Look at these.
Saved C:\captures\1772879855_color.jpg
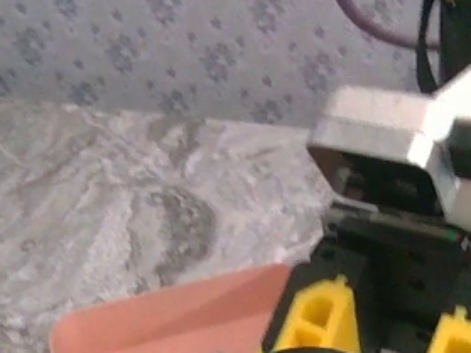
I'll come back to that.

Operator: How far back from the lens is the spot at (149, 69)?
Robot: The z-distance from the camera to the spot at (149, 69) is 31.9 inches.
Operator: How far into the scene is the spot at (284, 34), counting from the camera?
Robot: From where the picture was taken, the spot at (284, 34) is about 29.2 inches away.
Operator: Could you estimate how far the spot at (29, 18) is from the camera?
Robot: The distance between the lens and the spot at (29, 18) is 31.9 inches.
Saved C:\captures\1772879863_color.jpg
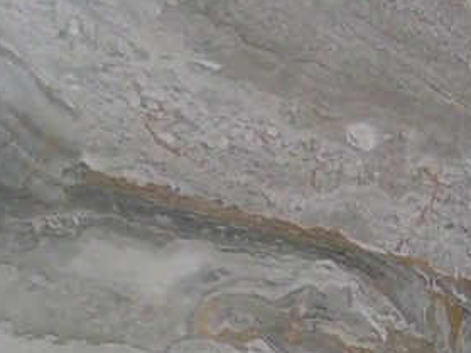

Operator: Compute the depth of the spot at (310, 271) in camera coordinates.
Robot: The depth of the spot at (310, 271) is 7.5 inches.
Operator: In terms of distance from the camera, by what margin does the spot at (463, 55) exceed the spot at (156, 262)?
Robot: Subtracting the depth of the spot at (156, 262) from that of the spot at (463, 55) gives 2.0 inches.
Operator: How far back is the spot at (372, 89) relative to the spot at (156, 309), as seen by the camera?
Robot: Along the optical axis, the spot at (372, 89) lies beyond the spot at (156, 309) by 1.6 inches.
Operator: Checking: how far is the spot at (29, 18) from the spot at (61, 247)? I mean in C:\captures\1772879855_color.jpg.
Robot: The actual distance between the spot at (29, 18) and the spot at (61, 247) is close to 13.8 inches.
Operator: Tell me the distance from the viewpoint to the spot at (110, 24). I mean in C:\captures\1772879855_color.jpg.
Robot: The range from the camera to the spot at (110, 24) is 31.1 inches.
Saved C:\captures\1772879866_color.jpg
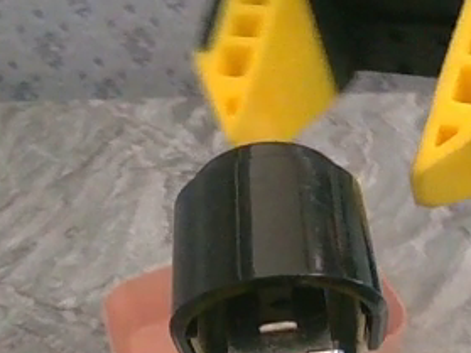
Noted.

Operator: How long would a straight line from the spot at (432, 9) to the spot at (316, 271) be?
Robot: The spot at (316, 271) lies at a distance from the spot at (432, 9) of about 6.5 inches.
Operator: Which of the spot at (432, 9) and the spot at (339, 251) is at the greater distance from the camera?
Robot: In this photo, of the spot at (432, 9) and the spot at (339, 251), the more distant one is the spot at (432, 9).
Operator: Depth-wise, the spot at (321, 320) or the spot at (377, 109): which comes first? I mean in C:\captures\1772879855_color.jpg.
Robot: For the spot at (321, 320) versus the spot at (377, 109), closer to the camera is the spot at (377, 109).
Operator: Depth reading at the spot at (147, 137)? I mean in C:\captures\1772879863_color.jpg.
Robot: Measured from the camera, the spot at (147, 137) is 7.8 inches away.
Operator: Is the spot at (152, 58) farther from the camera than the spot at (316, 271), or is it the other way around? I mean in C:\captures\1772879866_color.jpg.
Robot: Depth comparison of the spot at (152, 58) and the spot at (316, 271): the farther is the spot at (152, 58).
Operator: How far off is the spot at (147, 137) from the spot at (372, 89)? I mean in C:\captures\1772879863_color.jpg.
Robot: The spot at (372, 89) and the spot at (147, 137) sit about 3.0 inches from each other.
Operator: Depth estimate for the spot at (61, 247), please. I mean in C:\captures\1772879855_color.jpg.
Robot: The distance between the lens and the spot at (61, 247) is 22.6 inches.
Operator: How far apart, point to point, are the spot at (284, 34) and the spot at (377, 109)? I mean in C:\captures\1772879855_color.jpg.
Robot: The direct distance between the spot at (284, 34) and the spot at (377, 109) works out to 22.0 inches.
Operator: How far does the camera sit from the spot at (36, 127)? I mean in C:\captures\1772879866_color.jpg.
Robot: The distance from the camera to the spot at (36, 127) is 30.1 inches.
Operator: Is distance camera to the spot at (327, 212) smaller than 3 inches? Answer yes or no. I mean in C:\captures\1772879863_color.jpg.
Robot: no
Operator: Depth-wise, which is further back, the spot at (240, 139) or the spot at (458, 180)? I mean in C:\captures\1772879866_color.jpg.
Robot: Seen from the camera, of the spot at (240, 139) and the spot at (458, 180) the further one is the spot at (240, 139).
